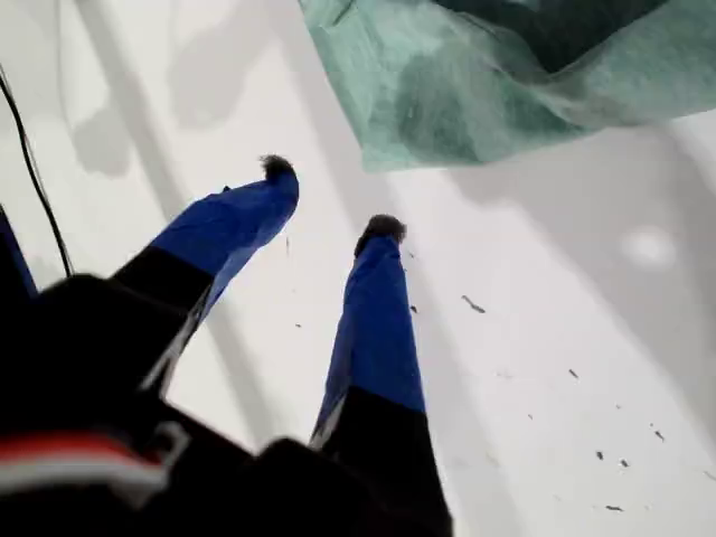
Input: Estimate the camera's range to the surface at 303,54. No need to be exact. Answer in a sentence.
Output: Judging by eye, the surface at 303,54 is 0.25 m from the camera.
